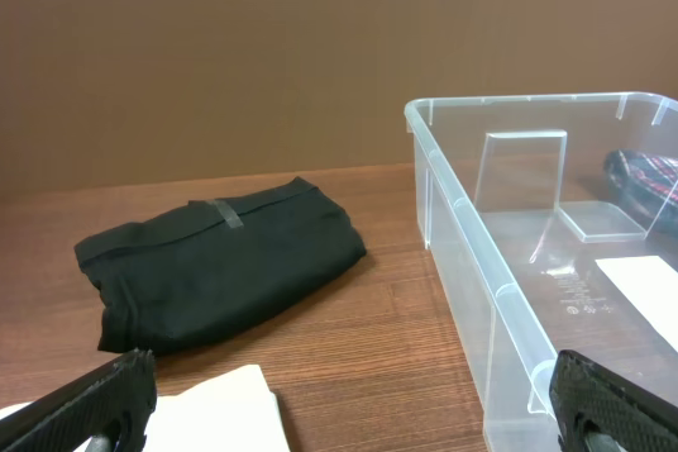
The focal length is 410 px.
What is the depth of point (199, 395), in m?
0.26
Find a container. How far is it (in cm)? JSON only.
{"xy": [559, 174], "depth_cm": 48.3}
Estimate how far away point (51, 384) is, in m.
0.30
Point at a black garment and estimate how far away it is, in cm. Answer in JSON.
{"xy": [196, 275], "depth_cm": 34.4}
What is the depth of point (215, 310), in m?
0.32
